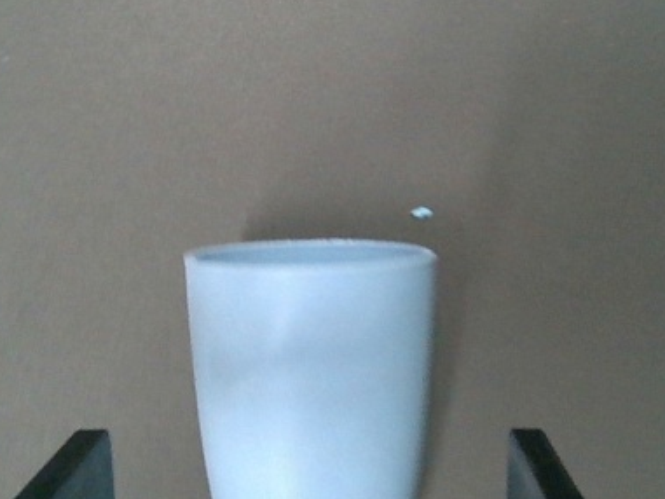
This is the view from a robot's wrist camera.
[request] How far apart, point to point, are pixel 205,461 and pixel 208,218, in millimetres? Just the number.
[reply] 92
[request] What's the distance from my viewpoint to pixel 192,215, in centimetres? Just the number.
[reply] 26.2
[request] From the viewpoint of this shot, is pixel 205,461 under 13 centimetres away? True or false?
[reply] False
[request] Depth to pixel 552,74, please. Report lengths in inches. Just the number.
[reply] 10.8
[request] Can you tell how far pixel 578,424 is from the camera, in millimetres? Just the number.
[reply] 272
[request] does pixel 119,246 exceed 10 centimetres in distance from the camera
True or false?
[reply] True
